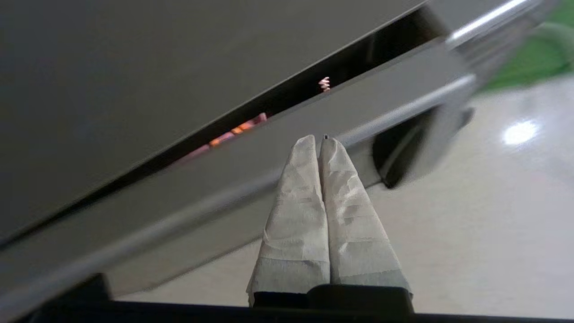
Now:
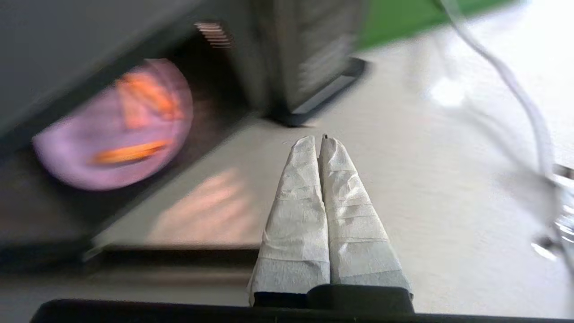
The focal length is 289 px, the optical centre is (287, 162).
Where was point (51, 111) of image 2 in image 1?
[163, 159]
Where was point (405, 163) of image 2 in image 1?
[506, 233]
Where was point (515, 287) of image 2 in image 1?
out of view
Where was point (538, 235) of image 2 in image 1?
out of view
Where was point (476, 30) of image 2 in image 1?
out of view
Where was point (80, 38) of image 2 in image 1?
[205, 82]
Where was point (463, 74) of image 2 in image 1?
out of view
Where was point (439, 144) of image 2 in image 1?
[552, 216]
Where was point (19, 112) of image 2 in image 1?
[132, 158]
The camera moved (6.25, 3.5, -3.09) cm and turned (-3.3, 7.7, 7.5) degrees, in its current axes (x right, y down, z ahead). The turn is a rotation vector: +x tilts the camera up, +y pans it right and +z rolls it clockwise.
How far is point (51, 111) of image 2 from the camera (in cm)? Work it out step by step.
Same point in image 1: (163, 159)
Lens distortion: small
Corrected for the turn = (163, 159) rotated by (3.3, -7.7, -7.5) degrees = (113, 162)
Parallax in x = 113 - 51 = 62 px
Pixels from centre = 113 - 287 = -174 px
Depth = (focal length · move right - pixels from centre · move ahead) / parallax = (289 · 6.25 - (-174) · (-3.09)) / 62 = (1806.25 - 537.66) / 62 = 1268.59 / 62 = 20.5 cm
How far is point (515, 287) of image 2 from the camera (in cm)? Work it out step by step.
Same point in image 1: out of view, so can't triangulate
Depth by eye ≈ 41.7 cm
